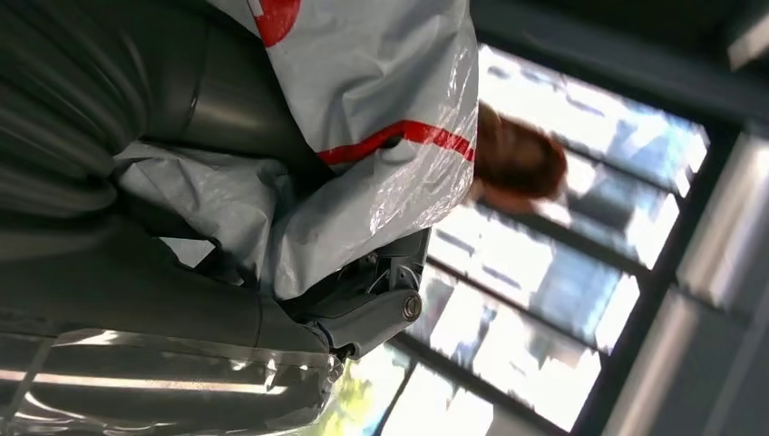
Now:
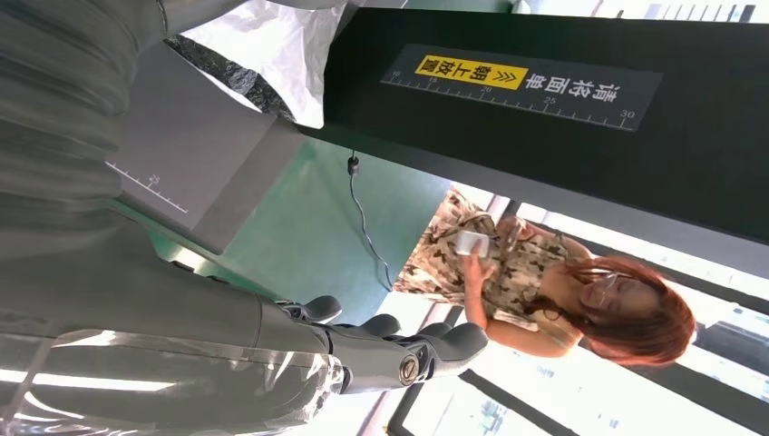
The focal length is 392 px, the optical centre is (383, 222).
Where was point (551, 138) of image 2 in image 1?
out of view
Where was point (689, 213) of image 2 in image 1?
[609, 22]
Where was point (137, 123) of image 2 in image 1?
out of view
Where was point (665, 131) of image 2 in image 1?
out of view
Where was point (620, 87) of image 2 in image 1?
out of view
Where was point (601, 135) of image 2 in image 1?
out of view
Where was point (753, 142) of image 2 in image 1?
out of view
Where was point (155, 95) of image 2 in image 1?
out of view
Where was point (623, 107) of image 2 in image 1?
out of view
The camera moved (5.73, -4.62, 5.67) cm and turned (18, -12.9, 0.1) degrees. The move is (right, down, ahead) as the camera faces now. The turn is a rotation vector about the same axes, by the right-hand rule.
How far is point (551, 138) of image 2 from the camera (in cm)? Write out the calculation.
In image 1: out of view, so can't triangulate
Depth ≈ 21.8 cm
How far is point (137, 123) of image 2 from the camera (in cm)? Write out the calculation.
In image 1: out of view, so can't triangulate
Depth ≈ 25.1 cm
